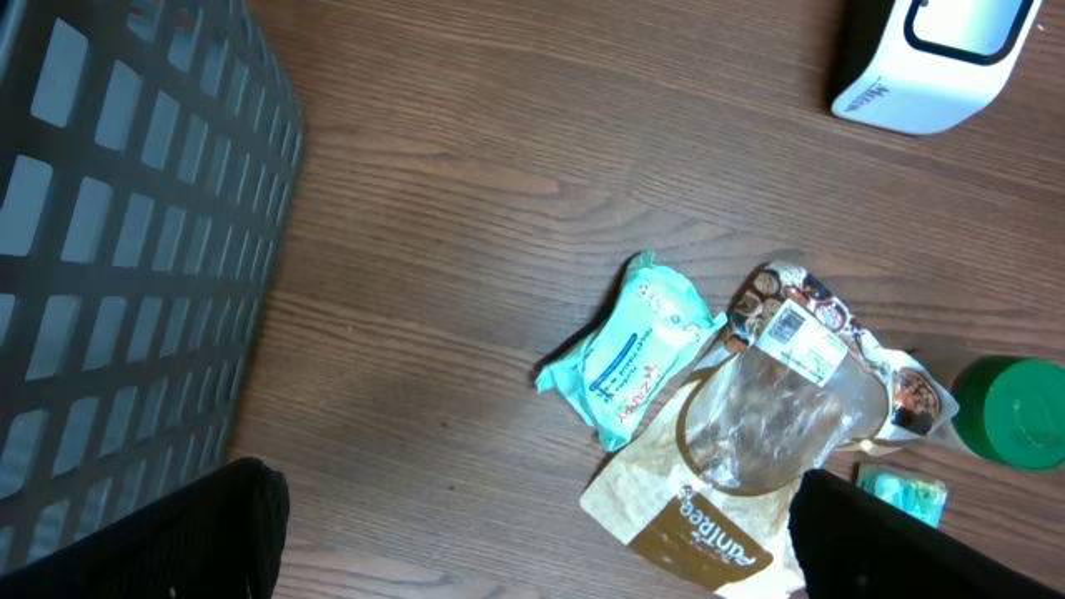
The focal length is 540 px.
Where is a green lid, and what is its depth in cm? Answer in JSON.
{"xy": [1010, 390], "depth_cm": 31.4}
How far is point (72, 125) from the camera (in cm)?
14.4
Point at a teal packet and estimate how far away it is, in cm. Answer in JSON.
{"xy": [608, 375], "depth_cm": 35.3}
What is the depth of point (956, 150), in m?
0.407
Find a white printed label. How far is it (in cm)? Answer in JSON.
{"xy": [796, 340], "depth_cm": 35.4}
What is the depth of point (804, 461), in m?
0.347
